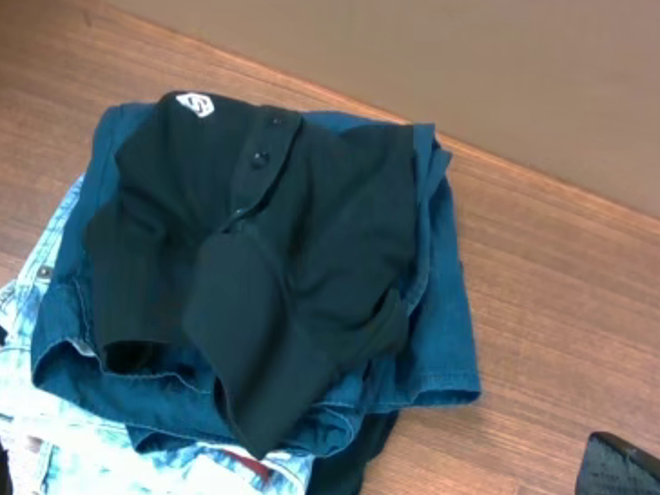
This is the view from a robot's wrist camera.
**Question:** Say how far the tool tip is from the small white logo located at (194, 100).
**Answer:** The Euclidean distance from the gripper fingertips to the small white logo located at (194, 100) is 12.7 inches.

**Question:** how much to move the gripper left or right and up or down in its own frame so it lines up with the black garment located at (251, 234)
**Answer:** The alignment correction needed for the black garment located at (251, 234) in the end effector's frame is 1.0 inches left and 2.2 inches down.

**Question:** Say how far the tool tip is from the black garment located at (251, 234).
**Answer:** The Euclidean distance from the gripper fingertips to the black garment located at (251, 234) is 8.8 inches.

